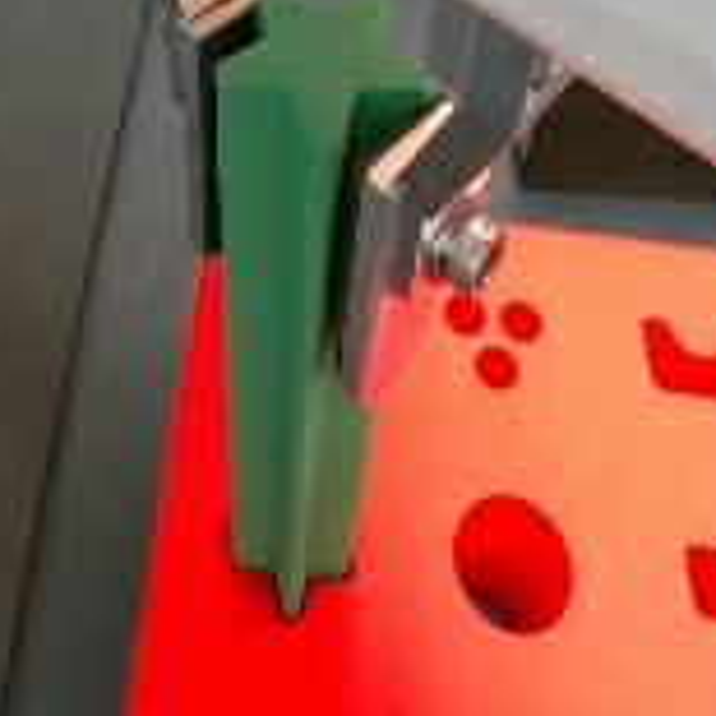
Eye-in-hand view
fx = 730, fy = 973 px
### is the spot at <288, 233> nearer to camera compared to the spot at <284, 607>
Yes

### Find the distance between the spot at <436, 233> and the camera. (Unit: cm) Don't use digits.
Eleven centimetres

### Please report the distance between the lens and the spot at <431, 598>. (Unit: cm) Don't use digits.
Twenty-one centimetres

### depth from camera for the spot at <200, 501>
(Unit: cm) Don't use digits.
Twenty-one centimetres

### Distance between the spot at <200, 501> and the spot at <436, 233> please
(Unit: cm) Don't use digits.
Thirteen centimetres

